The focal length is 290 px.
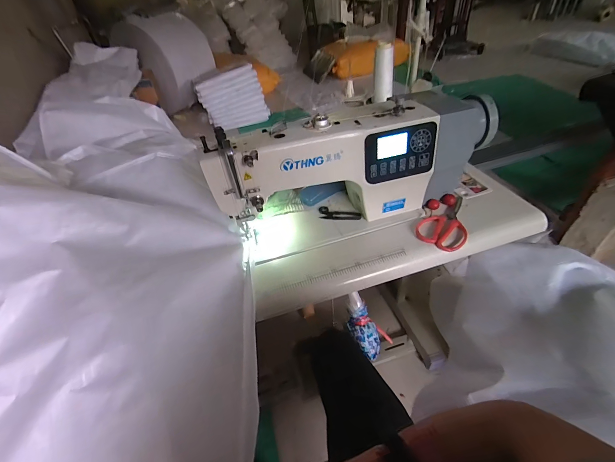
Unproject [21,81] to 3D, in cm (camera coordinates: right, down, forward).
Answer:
(-189.6, -99.5, 195.1)

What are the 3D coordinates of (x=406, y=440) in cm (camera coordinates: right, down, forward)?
(11.0, 23.3, 32.7)

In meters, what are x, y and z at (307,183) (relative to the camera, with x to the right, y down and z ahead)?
(0.000, -0.094, 0.587)

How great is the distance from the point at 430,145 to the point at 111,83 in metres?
2.395

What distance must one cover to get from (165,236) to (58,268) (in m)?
0.186

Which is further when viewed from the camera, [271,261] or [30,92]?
[30,92]

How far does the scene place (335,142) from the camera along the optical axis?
0.548 m

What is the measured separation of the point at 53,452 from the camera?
1.379 ft

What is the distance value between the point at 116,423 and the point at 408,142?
0.669 metres

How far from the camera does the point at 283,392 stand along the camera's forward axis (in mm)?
1133

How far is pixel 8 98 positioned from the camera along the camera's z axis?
181.7 cm

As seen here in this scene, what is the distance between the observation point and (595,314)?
65.9 cm

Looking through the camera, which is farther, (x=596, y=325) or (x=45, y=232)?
(x=596, y=325)

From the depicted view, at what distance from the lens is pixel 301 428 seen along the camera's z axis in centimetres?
106.3

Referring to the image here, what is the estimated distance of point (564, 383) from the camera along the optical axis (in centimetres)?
60.5

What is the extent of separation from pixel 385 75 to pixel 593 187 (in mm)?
1110

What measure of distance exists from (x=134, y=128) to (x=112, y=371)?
4.315 ft

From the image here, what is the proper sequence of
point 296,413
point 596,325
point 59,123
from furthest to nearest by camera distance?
point 59,123 → point 296,413 → point 596,325

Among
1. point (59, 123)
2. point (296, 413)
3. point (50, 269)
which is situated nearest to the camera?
point (50, 269)

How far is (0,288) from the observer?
1.560 ft

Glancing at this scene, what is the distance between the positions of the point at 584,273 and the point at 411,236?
57.2 centimetres

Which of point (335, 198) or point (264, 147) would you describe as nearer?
point (264, 147)

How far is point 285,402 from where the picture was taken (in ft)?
3.659
